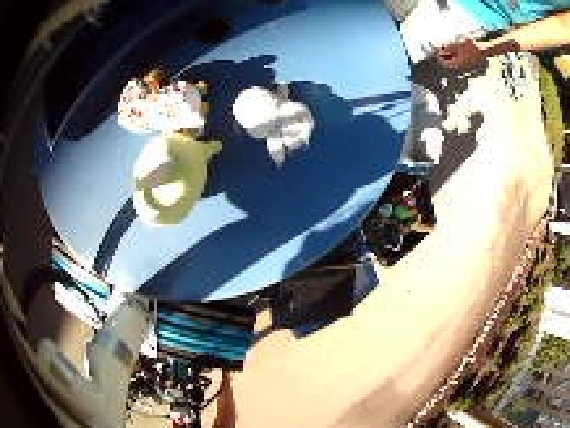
Input: please estimate depth for pixel x=508, y=327
Output: That's 220.8 cm.
Input: How much distance lies between pixel x=215, y=139 and pixel x=202, y=298, point to point?
Output: roughly 30.2 cm
Input: Of the two, pixel x=471, y=343 and pixel x=349, y=137, which one is farther back?
Output: Pixel x=471, y=343 is farther.
